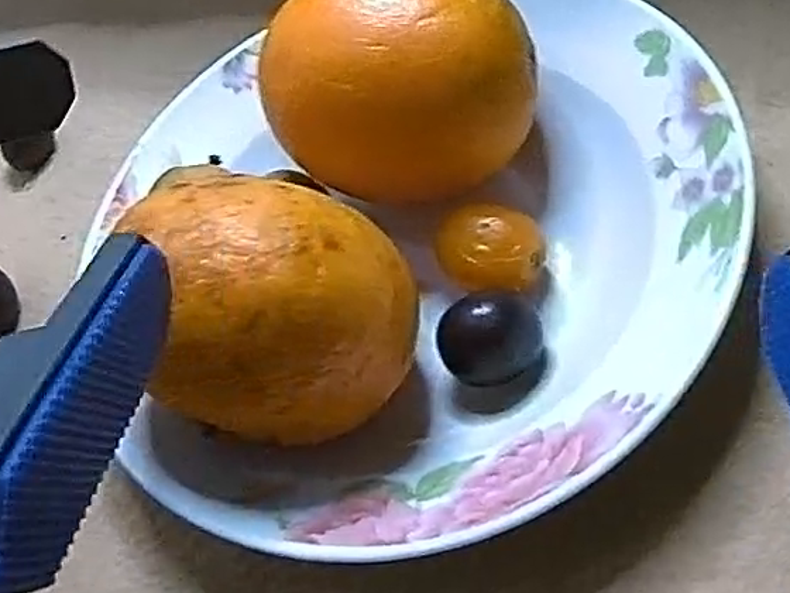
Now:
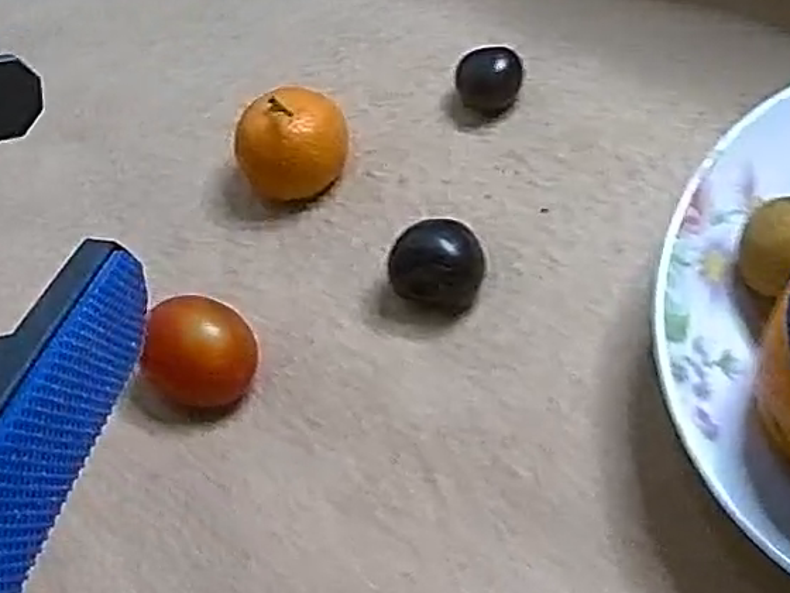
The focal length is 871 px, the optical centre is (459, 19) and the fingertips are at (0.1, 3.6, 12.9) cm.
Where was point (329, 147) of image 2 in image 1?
out of view
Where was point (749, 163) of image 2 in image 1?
[175, 148]
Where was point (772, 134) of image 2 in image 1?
[196, 116]
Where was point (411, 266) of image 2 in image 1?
out of view
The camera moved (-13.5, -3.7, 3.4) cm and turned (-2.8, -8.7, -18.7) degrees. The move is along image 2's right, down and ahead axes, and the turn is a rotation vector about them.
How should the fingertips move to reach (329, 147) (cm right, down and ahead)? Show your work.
Match in image 1: out of view, so can't triangulate
Depth ≈ 26.8 cm
Right of the camera = (x − centre x) × depth ÷ focal length = (329 − 459) × 26.8 ÷ 871 = -4.0 cm
Down from the camera = (y − centre y) × depth ÷ focal length = (147 − 19) × 26.8 ÷ 871 = 3.9 cm
From the fingertips = (right, down, depth) − fingertips = (-4.0, 3.9, 26.8) − (0.1, 3.6, 12.9) = (-4.1, 0.3, 13.9) cm
Would the fingertips close on that exact spot? no
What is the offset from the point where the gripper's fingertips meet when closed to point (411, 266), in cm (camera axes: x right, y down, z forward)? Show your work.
Match in image 1: out of view, so can't triangulate
Depth ≈ 23.2 cm
Right of the camera ≈ -1.3 cm
Down from the camera ≈ 6.8 cm
From the fingertips = (right, down, depth) − fingertips = (-1.3, 6.8, 23.2) − (0.1, 3.6, 12.9) = (-1.4, 3.2, 10.3) cm
Would the fingertips close on that exact spot? no
